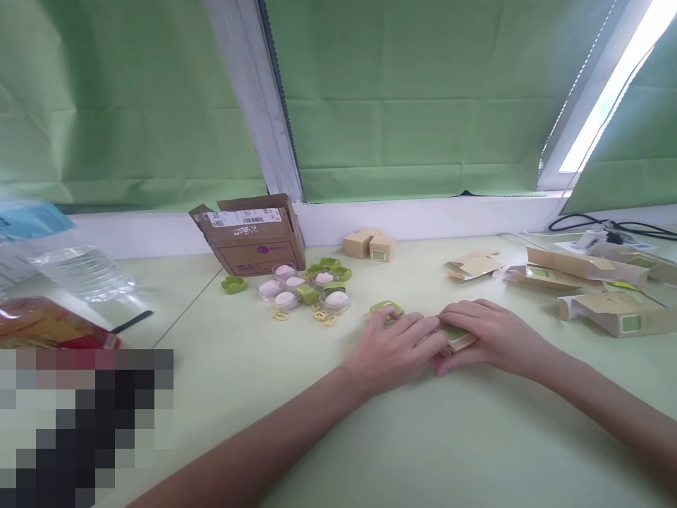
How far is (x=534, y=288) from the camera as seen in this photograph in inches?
16.29

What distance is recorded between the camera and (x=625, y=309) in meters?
0.30

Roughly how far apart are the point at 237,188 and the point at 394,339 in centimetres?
64.5

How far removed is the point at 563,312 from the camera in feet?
1.10

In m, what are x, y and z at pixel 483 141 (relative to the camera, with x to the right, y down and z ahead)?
(0.398, -0.408, 0.574)

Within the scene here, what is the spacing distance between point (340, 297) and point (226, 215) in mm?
298

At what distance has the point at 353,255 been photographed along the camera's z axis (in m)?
0.58

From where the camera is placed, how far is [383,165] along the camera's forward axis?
626 millimetres

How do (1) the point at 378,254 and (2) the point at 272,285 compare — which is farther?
(1) the point at 378,254

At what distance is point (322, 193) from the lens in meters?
0.67

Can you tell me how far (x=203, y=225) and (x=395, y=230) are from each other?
467 mm

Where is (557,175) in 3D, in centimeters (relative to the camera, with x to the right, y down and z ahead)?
(63.8, -30.4, 58.8)

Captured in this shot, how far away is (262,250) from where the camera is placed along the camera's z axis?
49.4 cm

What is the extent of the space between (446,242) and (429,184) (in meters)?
0.24

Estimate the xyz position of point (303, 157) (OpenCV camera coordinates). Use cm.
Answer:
(-9.0, -33.5, 60.1)

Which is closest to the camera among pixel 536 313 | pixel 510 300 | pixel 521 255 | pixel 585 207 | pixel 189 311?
pixel 536 313

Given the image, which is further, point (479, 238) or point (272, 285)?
point (479, 238)

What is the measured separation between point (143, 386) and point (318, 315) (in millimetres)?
286

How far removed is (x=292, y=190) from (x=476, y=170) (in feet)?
1.77

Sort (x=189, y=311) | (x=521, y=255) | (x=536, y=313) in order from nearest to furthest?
1. (x=536, y=313)
2. (x=189, y=311)
3. (x=521, y=255)

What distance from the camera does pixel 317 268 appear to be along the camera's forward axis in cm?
53.0

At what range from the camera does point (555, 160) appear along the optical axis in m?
0.57

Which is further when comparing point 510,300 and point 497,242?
point 497,242
